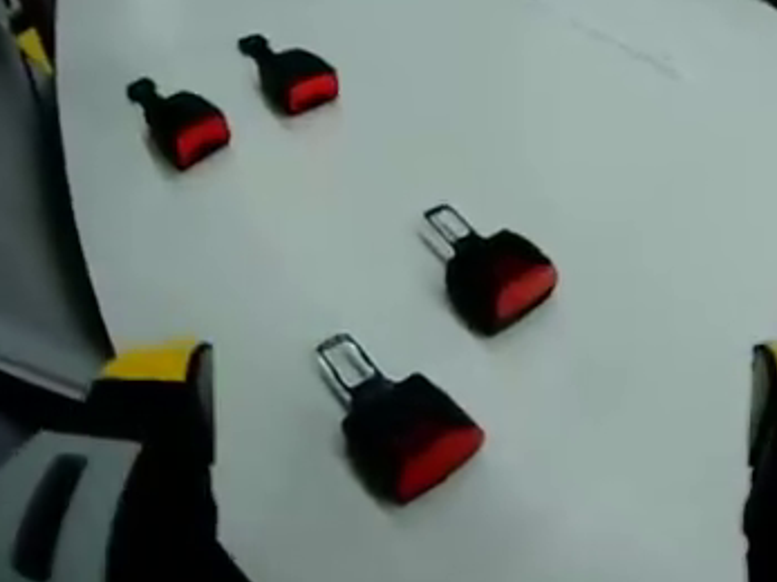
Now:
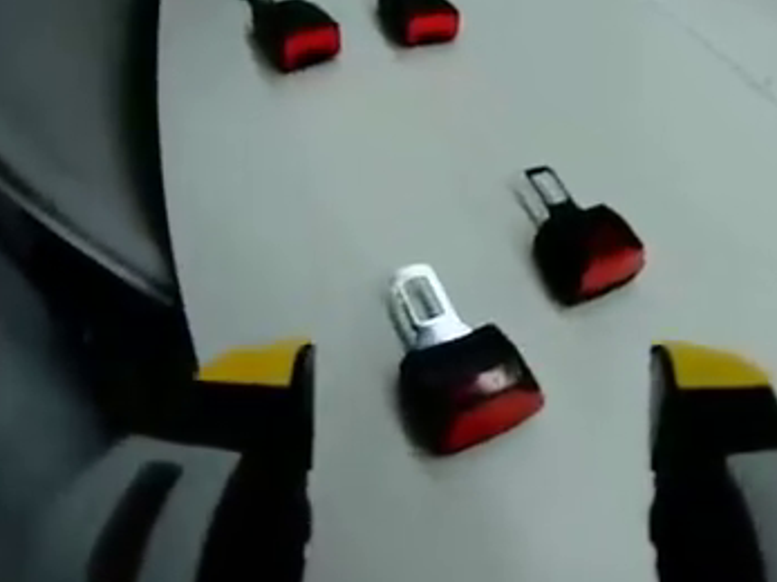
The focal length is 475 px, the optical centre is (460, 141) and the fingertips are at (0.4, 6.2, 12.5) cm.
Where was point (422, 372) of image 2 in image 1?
[364, 430]
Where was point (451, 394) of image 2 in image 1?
[396, 445]
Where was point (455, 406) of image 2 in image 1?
[402, 456]
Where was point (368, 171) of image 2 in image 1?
[275, 248]
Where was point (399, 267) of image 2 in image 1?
[321, 335]
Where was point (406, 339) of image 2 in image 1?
[343, 401]
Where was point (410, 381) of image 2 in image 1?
[356, 440]
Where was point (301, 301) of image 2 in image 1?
[241, 385]
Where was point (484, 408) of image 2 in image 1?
[429, 453]
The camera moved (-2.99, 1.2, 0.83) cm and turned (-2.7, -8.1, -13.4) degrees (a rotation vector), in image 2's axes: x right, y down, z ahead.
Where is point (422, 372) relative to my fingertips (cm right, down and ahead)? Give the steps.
Same point in image 1: (364, 430)
Lens distortion: too large to triangulate
Estimated depth ≈ 17.7 cm
Right of the camera ≈ -1.6 cm
Down from the camera ≈ 9.4 cm
Offset = (right, down, depth) - fingertips = (-1.6, 9.4, 17.7) - (0.4, 6.2, 12.5) = (-2.0, 3.2, 5.2) cm
Between the fingers? no
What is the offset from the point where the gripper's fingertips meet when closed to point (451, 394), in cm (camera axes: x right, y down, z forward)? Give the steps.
Same point in image 1: (396, 445)
Lens distortion: too large to triangulate
Estimated depth ≈ 16.8 cm
Right of the camera ≈ -0.4 cm
Down from the camera ≈ 10.0 cm
Offset = (right, down, depth) - fingertips = (-0.4, 10.0, 16.8) - (0.4, 6.2, 12.5) = (-0.8, 3.8, 4.3) cm
Between the fingers? no
